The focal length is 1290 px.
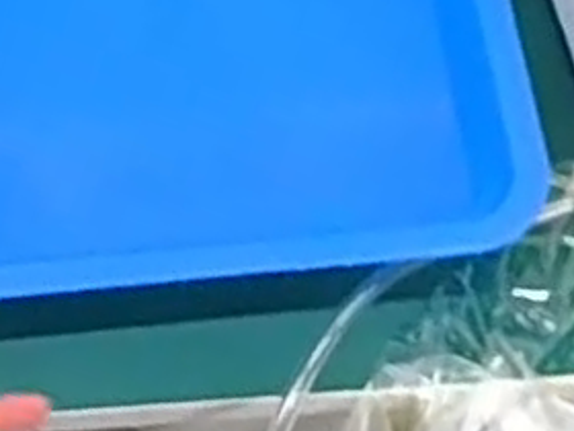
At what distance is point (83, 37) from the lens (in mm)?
587

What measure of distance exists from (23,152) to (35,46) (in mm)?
54

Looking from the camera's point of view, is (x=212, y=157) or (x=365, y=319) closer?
(x=365, y=319)

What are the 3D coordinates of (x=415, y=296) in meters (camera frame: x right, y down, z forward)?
(0.050, 0.032, 0.507)

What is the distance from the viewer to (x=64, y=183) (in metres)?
0.56

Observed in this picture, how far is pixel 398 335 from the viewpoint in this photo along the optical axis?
499 mm

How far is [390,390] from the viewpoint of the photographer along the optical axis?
1.615ft

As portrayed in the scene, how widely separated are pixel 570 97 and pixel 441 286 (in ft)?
0.35

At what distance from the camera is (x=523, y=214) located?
489 mm

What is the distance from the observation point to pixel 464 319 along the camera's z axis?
1.657 feet

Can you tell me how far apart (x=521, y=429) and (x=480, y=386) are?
0.02 meters

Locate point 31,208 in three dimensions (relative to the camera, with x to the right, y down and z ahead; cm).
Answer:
(-10.7, -0.3, 53.9)

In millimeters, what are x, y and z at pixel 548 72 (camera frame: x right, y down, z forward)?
(112, -61, 562)

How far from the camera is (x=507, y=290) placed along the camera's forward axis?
513mm

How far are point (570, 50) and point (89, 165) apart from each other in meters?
0.21

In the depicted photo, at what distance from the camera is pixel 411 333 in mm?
500

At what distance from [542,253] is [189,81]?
7.14 inches

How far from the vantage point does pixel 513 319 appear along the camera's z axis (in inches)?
19.96

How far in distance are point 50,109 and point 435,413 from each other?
21.6 cm
